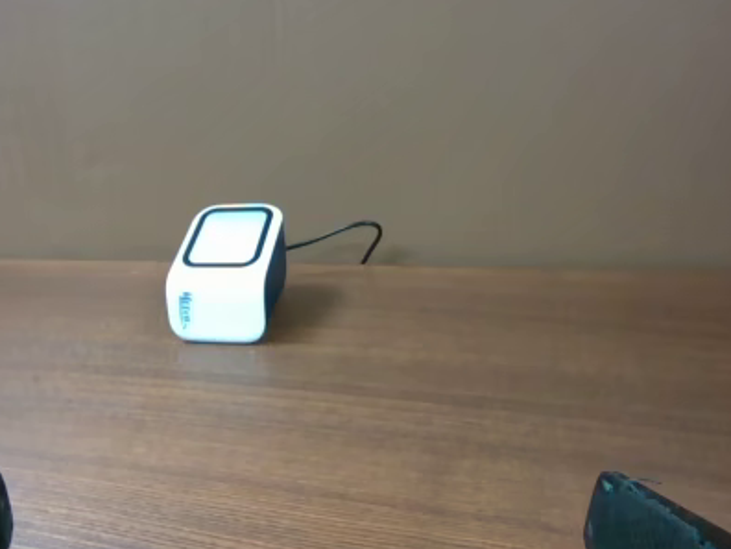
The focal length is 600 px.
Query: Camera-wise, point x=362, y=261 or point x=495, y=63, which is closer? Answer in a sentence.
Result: Point x=495, y=63 is closer to the camera.
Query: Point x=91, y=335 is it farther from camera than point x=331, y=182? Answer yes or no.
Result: No
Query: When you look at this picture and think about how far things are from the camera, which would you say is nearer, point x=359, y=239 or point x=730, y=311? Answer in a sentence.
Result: That would be point x=730, y=311.
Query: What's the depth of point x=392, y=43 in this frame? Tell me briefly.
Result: Depth: 22.5in.
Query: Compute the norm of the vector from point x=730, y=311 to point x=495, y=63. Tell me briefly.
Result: Roughly 11.4in in a straight line.
